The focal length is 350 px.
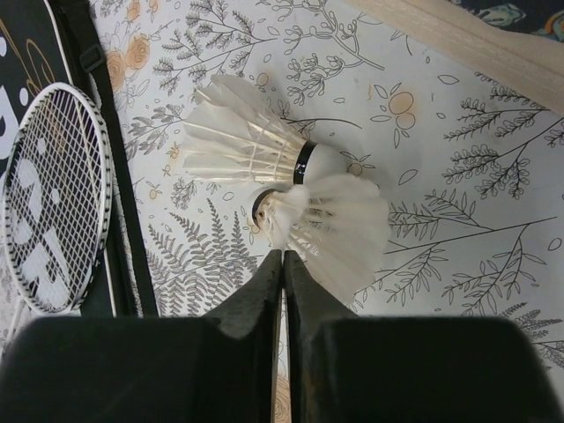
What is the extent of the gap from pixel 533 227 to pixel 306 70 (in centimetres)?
14.7

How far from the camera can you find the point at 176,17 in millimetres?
268

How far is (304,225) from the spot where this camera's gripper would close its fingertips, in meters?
0.027

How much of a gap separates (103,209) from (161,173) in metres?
0.064

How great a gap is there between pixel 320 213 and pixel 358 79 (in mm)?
82

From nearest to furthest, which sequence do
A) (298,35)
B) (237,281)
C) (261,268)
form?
(261,268), (298,35), (237,281)

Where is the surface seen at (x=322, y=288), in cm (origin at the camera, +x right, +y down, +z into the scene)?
(1.0, 2.1, 9.9)

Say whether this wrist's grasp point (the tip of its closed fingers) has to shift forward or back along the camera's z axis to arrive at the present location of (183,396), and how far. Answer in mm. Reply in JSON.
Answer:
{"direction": "back", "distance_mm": 115}

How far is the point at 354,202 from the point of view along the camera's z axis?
0.171 metres

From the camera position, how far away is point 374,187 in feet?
0.566

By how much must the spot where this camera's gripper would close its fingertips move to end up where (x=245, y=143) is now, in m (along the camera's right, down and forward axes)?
(-0.019, -0.057, 0.031)

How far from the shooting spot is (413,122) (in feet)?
0.582

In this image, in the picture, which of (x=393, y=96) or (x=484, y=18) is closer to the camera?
(x=484, y=18)

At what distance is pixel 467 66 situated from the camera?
16.3cm

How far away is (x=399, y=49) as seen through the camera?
0.180 m

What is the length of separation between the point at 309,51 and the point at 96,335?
20.9 cm

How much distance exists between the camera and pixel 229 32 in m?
0.240

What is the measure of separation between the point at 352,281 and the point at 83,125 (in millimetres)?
286

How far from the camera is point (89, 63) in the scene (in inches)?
12.61

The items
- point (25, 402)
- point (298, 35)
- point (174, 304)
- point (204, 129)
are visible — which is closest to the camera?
point (25, 402)

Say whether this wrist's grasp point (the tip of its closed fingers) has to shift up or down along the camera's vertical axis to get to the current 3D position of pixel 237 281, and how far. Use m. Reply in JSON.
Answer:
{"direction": "down", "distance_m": 0.027}

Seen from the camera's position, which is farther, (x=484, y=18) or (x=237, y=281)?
(x=237, y=281)

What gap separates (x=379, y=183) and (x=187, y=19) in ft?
0.650

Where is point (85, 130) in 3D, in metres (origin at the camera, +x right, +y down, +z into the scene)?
(-0.185, -0.078, 0.315)

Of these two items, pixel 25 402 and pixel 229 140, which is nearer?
pixel 25 402

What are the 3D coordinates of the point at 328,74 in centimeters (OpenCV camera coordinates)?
(2.5, -8.3, 20.2)

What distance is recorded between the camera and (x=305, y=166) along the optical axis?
18.0 centimetres
